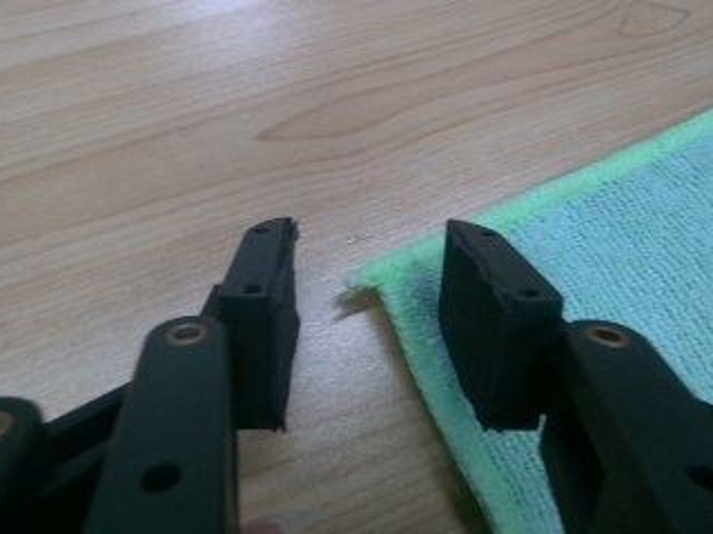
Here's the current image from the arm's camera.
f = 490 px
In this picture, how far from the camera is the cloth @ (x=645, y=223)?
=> About 130 millimetres from the camera.
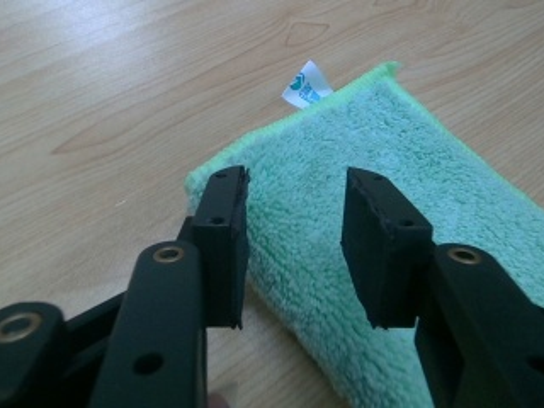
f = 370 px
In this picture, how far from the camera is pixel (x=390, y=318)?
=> About 82 millimetres from the camera.
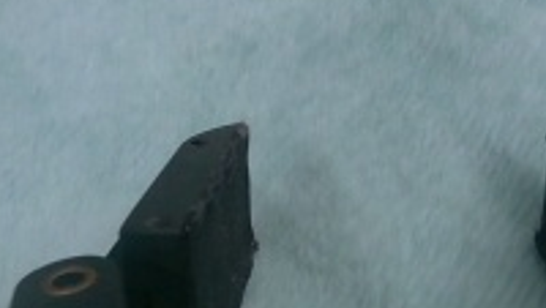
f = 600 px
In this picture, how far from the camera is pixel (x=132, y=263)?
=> About 69 millimetres from the camera.
